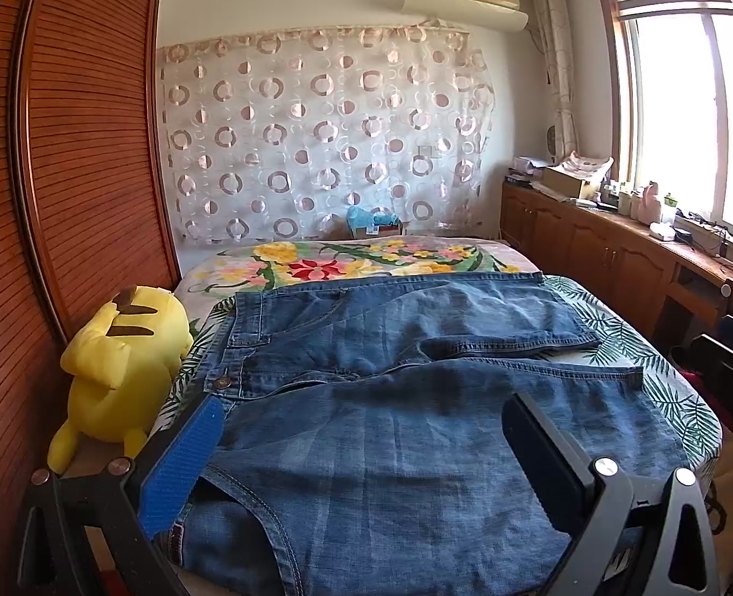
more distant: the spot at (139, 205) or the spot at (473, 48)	the spot at (473, 48)
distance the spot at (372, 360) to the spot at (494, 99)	2.31 meters
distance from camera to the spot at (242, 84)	1.65 meters
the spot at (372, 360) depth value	0.37 meters
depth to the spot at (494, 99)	1.92 meters
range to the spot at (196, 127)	1.72 meters
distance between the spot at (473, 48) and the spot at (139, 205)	2.22 meters
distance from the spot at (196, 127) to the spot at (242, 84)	0.40 meters
